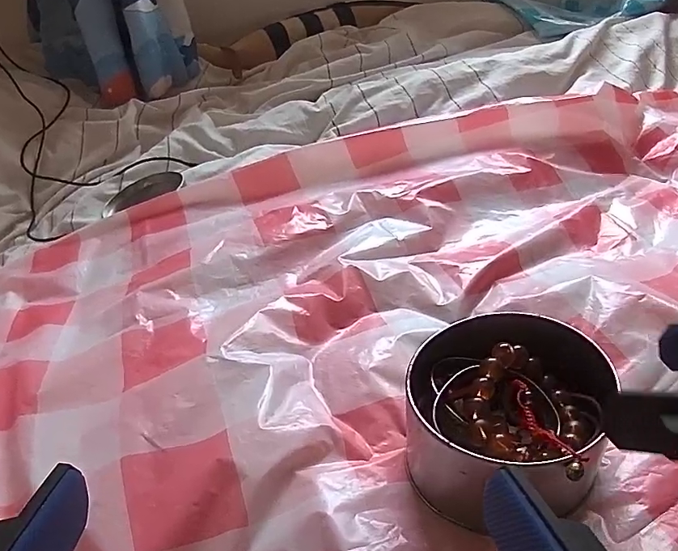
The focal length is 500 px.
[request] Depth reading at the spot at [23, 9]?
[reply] 29.0 inches
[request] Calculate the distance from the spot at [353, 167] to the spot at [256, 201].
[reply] 3.9 inches
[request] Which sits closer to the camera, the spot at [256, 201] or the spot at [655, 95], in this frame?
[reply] The spot at [256, 201]
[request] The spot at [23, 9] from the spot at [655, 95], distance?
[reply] 42.8 inches
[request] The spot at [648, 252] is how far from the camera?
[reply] 13.0 inches
